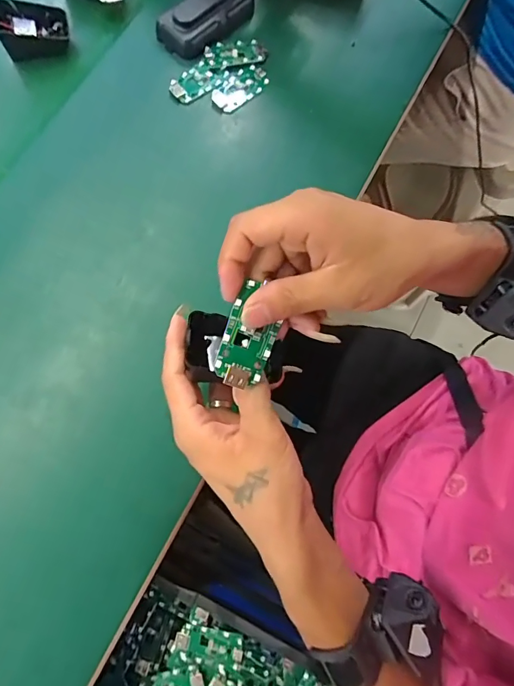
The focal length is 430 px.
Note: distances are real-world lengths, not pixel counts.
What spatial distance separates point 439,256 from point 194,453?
0.609 ft

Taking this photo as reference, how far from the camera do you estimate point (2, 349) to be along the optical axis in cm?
36.7

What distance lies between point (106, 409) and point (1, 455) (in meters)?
0.091

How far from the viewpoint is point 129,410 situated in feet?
1.221

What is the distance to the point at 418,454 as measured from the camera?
0.443 m

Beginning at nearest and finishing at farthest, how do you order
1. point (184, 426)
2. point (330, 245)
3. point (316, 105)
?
point (330, 245)
point (184, 426)
point (316, 105)

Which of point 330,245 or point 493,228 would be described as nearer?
point 330,245

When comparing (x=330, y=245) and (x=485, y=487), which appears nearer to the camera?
(x=330, y=245)

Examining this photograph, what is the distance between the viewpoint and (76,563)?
0.346 m

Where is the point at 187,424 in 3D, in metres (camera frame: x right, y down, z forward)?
(-0.042, 0.050, 0.263)

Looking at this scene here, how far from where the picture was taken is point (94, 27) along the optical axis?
18.01 inches

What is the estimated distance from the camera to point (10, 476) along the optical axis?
1.154 feet

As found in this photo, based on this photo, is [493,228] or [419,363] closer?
[493,228]

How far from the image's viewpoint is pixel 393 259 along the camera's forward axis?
23.8cm

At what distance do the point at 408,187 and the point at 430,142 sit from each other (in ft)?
1.411

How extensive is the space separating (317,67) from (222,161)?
0.510ft

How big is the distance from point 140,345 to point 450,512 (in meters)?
0.321

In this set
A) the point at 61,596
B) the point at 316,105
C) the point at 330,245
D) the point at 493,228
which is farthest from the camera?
the point at 316,105

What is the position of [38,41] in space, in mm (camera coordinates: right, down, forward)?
(-218, -301, 416)

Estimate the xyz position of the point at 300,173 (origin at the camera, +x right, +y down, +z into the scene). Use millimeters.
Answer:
(45, -177, 444)

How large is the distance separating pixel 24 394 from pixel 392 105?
457 millimetres

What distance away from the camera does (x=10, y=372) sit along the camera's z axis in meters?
0.363

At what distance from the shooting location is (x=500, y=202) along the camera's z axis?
0.752m
